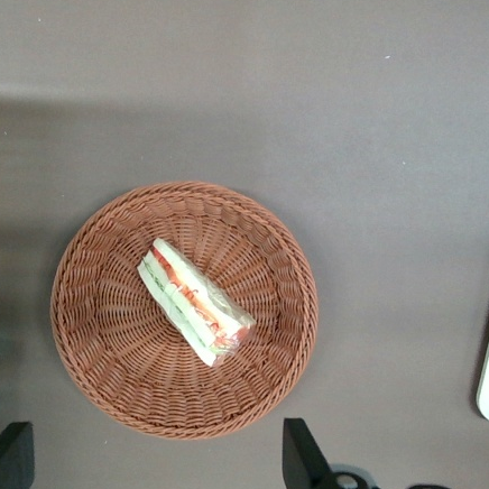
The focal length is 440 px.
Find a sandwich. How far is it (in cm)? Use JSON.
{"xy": [193, 303], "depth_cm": 43.1}
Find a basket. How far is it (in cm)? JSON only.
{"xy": [82, 319], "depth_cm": 50.5}
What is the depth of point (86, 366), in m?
0.498
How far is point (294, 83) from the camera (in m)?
0.494
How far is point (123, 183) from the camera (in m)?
0.509
